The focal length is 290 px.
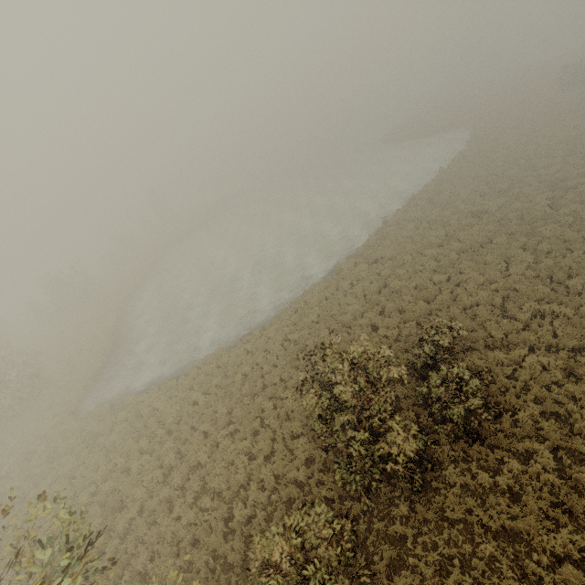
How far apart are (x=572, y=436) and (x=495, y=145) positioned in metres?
31.2

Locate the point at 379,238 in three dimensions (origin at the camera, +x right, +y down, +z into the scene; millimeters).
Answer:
(6967, -4340, 23344)

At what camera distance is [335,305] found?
18281 mm

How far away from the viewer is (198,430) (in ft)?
47.2

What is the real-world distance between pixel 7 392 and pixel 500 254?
3432cm

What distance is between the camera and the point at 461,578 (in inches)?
291

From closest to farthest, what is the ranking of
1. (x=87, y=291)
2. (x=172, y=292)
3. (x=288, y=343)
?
(x=288, y=343) < (x=172, y=292) < (x=87, y=291)

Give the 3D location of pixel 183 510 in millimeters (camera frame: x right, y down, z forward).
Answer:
(-4227, 8437, 11320)

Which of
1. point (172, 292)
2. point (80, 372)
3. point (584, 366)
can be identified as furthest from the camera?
point (172, 292)

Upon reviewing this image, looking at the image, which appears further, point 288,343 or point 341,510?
point 288,343

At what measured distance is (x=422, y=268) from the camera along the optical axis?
18172 mm

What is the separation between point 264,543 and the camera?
7.20 meters

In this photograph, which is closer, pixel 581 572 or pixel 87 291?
pixel 581 572

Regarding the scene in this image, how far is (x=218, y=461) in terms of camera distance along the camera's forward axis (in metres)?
12.6

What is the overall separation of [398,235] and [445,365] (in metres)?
14.2

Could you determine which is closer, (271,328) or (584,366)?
(584,366)

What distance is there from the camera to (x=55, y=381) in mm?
23391

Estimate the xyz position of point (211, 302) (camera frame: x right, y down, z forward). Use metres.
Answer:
(-7.43, 0.88, 26.86)
